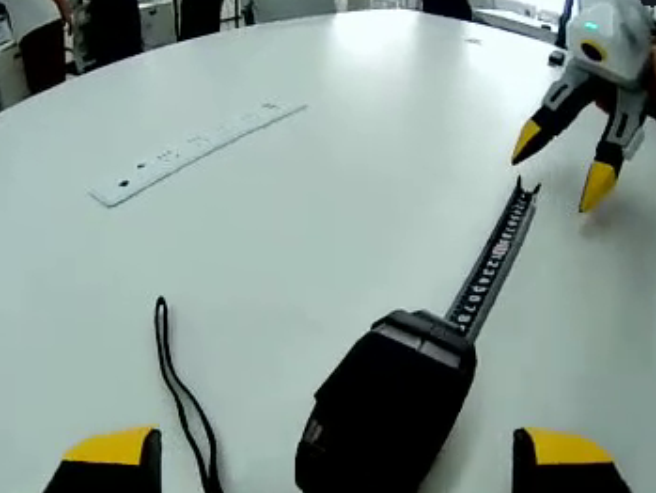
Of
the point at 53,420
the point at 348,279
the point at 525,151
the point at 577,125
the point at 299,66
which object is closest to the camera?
the point at 53,420

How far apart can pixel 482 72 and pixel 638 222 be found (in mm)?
558

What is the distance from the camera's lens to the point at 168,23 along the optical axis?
2732 millimetres

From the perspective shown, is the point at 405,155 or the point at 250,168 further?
the point at 405,155

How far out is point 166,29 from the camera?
2.746m

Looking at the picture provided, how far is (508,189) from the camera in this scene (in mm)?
367

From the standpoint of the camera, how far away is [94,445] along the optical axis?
0.085 m

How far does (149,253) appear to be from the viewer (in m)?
0.275

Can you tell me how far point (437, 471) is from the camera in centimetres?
16.3

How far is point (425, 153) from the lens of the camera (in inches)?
16.20

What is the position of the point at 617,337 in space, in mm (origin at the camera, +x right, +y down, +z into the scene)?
(205, 65, 222)

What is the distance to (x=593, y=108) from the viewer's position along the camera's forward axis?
0.679 meters

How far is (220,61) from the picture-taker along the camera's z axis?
0.711 meters

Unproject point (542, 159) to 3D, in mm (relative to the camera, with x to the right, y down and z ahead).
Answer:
(263, -110, 432)

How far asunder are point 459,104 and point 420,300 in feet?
1.390

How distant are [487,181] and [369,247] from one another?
0.560 ft

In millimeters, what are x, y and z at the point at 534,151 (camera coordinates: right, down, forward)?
(204, -96, 348)

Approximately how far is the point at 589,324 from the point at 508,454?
12.5 centimetres

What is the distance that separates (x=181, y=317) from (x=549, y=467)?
21.3 cm

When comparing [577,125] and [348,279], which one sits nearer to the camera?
[348,279]

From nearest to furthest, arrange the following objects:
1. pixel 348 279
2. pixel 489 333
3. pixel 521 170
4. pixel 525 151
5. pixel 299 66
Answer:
1. pixel 489 333
2. pixel 348 279
3. pixel 525 151
4. pixel 521 170
5. pixel 299 66

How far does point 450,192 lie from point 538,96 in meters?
0.505

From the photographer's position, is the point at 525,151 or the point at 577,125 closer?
the point at 525,151
